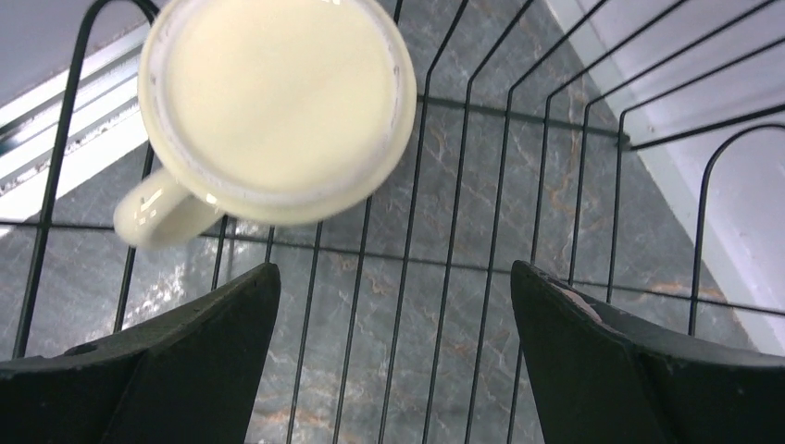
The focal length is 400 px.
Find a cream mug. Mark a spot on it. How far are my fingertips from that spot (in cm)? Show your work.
Where the fingertips would meet: at (393, 273), depth ≈ 14.9 cm
Cream mug: at (279, 88), depth ≈ 14.0 cm
Ahead = object depth - fingertip depth = 14.0 - 14.9 = -0.9 cm
Right of the fingertips ≈ -4.0 cm
Down from the fingertips ≈ -6.6 cm
Distance = √(ahead² + right² + down²) = √((-0.9)² + (-4.0)² + (-6.6)²) = 7.8 cm
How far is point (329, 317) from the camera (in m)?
0.247
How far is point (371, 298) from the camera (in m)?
0.252
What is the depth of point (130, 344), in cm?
7.7
